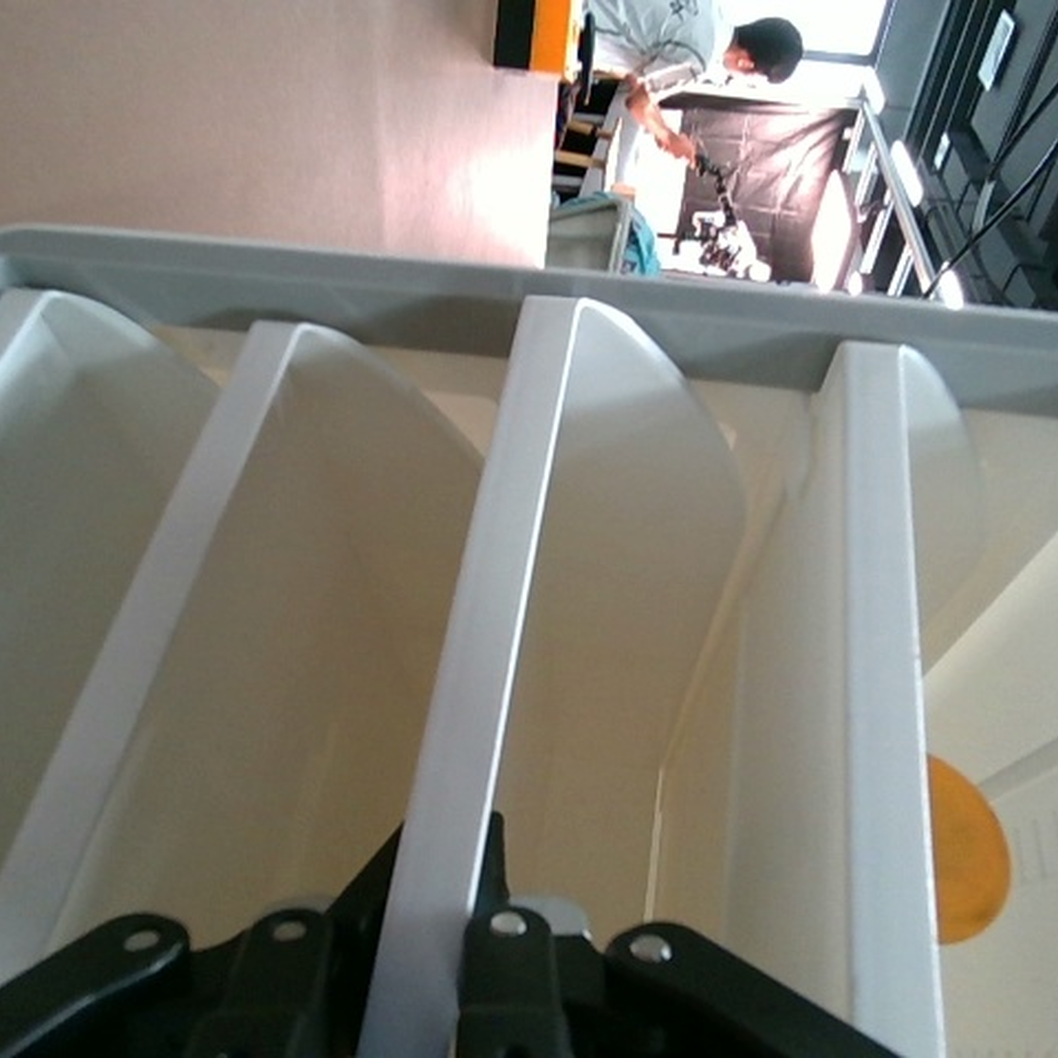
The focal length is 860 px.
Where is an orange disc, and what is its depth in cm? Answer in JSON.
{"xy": [968, 849], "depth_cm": 15.9}
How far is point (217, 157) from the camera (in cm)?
33.4
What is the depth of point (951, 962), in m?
0.22
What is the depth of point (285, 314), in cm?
21.5
